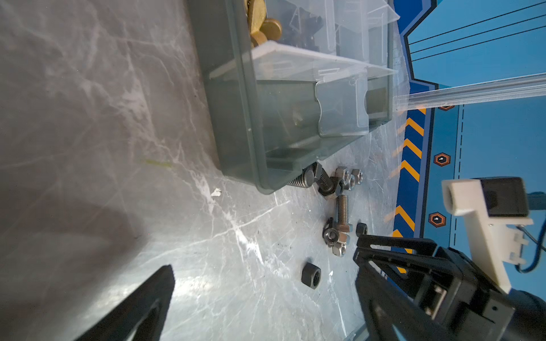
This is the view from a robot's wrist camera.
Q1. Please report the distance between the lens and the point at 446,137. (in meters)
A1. Maybe 0.668 m.

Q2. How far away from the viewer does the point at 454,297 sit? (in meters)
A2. It's roughly 0.156 m from the lens.

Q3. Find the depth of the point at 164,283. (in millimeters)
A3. I'd say 86 mm.

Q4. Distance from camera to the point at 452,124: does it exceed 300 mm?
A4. Yes

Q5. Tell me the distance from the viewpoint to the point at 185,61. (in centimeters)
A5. 11.7 cm.

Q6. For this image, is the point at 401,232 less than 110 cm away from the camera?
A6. Yes

